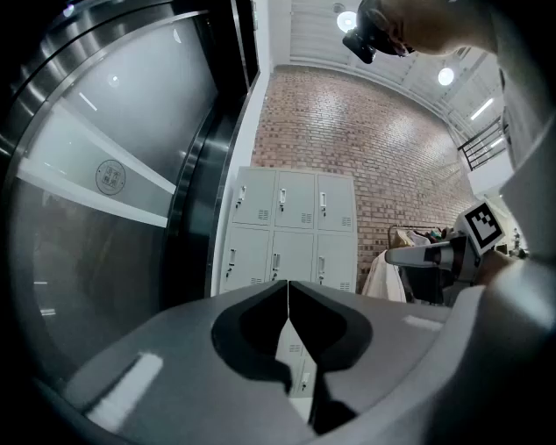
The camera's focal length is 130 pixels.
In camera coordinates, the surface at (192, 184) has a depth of 67.3 cm.
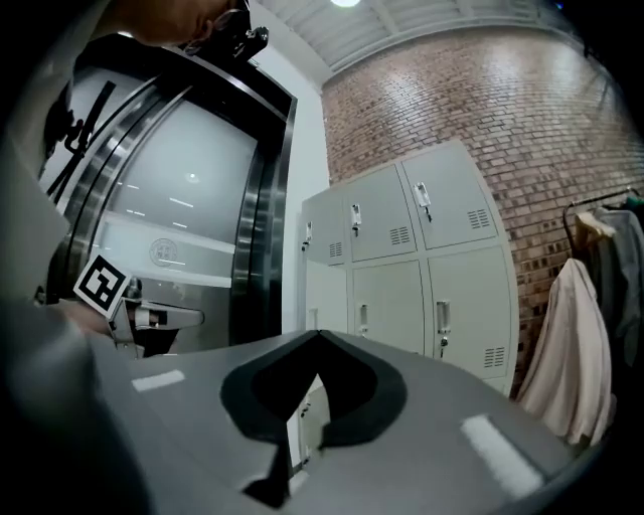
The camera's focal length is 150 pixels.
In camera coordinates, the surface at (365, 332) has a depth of 49.8 cm.
